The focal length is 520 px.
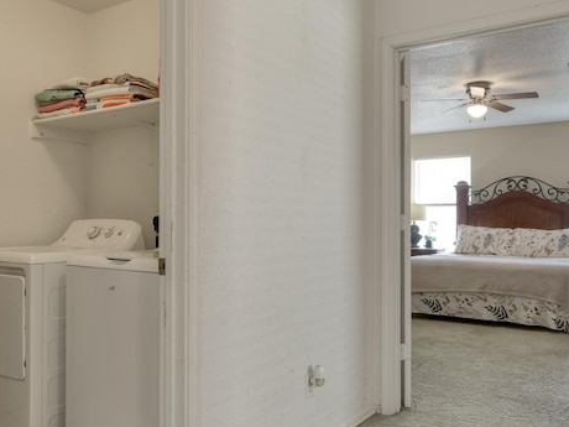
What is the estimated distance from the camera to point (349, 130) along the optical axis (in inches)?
102

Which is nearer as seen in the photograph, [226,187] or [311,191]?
[226,187]

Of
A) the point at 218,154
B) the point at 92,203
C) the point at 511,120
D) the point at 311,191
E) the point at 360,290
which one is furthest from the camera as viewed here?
the point at 511,120

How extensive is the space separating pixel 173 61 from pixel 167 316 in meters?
0.82

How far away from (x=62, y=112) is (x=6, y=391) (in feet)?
4.90

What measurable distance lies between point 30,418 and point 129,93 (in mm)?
1587

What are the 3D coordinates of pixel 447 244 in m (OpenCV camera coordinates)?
(2.36, 0.45, 7.62)

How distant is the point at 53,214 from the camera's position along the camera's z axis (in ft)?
10.1

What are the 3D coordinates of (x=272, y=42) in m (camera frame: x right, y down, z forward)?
(-0.05, -0.66, 2.02)

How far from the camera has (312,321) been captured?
88.5 inches

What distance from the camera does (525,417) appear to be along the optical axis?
272cm

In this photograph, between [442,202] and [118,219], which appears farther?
[442,202]

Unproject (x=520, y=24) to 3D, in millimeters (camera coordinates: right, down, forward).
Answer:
(1078, -866, 2436)

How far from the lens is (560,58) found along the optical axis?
4.27 m

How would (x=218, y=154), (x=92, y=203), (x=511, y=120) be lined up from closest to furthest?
(x=218, y=154) < (x=92, y=203) < (x=511, y=120)

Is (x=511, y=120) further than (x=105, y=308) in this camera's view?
Yes

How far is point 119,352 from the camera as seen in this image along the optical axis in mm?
1955

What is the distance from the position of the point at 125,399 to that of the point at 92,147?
6.10 feet

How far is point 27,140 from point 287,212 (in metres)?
1.79

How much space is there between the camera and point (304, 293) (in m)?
2.20

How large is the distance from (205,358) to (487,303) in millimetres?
4207

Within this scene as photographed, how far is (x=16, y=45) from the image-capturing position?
9.62ft

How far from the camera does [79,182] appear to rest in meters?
3.24
